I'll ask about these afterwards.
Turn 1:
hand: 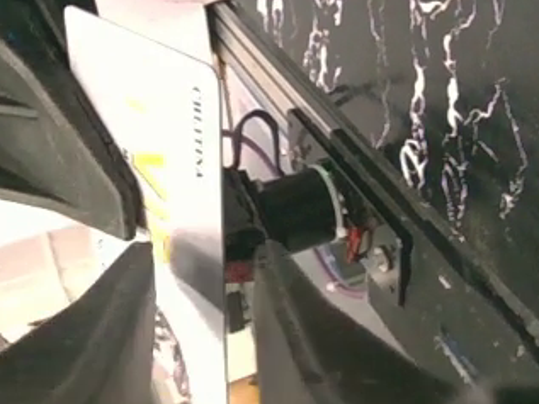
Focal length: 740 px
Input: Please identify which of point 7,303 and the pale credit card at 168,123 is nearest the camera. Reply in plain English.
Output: The pale credit card at 168,123 is closer to the camera.
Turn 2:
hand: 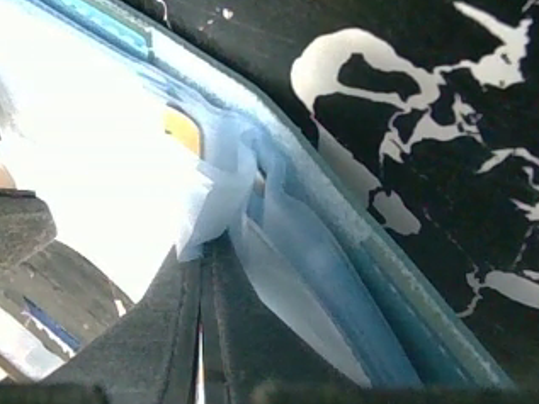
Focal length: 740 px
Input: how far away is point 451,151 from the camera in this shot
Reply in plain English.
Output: Close to 88 millimeters.
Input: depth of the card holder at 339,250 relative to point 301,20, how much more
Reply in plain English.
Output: Close to 21 millimeters.
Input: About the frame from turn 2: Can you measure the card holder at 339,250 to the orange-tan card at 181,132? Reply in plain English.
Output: Around 30 millimeters, point to point.
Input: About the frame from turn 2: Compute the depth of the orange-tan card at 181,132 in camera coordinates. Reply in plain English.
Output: It's about 115 millimeters away.
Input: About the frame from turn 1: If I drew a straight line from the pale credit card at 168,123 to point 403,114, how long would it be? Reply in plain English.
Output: Somewhere around 344 millimeters.
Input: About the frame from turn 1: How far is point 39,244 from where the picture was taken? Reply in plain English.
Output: The camera is 511 millimeters from point 39,244.
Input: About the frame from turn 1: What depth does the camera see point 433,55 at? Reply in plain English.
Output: Looks like 404 millimeters.
